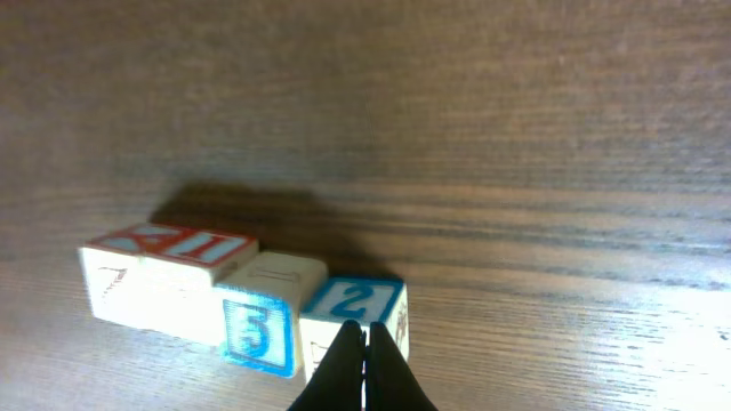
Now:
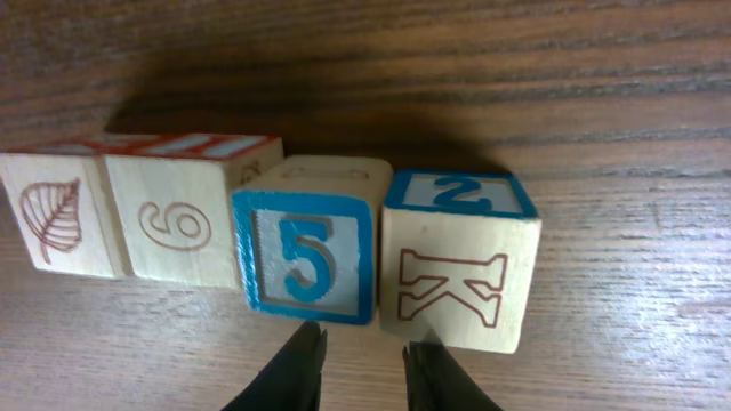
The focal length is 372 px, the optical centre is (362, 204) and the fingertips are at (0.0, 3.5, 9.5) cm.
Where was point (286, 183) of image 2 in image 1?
[248, 281]
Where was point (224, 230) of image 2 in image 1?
[208, 307]
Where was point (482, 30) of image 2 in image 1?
[379, 188]
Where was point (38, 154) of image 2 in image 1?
[105, 248]
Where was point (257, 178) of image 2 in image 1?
[233, 274]
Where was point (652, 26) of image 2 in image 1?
[483, 199]
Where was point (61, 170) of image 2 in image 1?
[117, 261]
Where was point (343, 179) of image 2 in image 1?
[284, 281]
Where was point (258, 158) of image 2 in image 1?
[236, 259]
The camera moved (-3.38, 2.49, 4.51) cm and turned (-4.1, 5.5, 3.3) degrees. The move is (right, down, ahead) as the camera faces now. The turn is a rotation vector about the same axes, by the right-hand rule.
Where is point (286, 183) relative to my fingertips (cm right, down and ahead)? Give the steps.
In image 1: (248, 281)
Lens distortion: small
Without the rotation = (248, 281) rotated by (4.1, -5.5, -3.3) degrees = (213, 263)
Shift in y = 263 − 183 = 80 px
Pixels from centre = 263 − 204 = 59 px
Depth = (focal length × move down − pixels from centre × move ahead) ÷ shift = (372 × 2.49 − 59 × 4.51) ÷ 80 = (926.28 − 266.09) ÷ 80 = 660.19 ÷ 80 = 8.3 cm
Right of the camera = (x − centre x) × depth ÷ focal length = (286 − 362) × 8.3 ÷ 372 = -1.7 cm
Down from the camera = (y − centre y) × depth ÷ focal length = (183 − 204) × 8.3 ÷ 372 = -0.5 cm
From the fingertips = (right, down, depth) − fingertips = (-1.7, -0.5, 8.3) − (0.0, 3.5, 9.5) = (-1.7, -4.0, -1.2) cm
Would the fingertips close on that exact spot? no
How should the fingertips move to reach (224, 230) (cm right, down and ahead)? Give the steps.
In image 1: (208, 307)
Lens distortion: small
Without the rotation = (208, 307) rotated by (4.1, -5.5, -3.3) degrees = (173, 293)
Shift in y = 293 − 230 = 63 px
Pixels from centre = 293 − 204 = 89 px
Depth = (focal length × move down − pixels from centre × move ahead) ÷ shift = (372 × 2.49 − 89 × 4.51) ÷ 63 = (926.28 − 401.39) ÷ 63 = 524.89 ÷ 63 = 8.3 cm
Right of the camera = (x − centre x) × depth ÷ focal length = (224 − 362) × 8.3 ÷ 372 = -3.1 cm
Down from the camera = (y − centre y) × depth ÷ focal length = (230 − 204) × 8.3 ÷ 372 = 0.6 cm
From the fingertips = (right, down, depth) − fingertips = (-3.1, 0.6, 8.3) − (0.0, 3.5, 9.5) = (-3.1, -2.9, -1.2) cm
Would the fingertips close on that exact spot? no
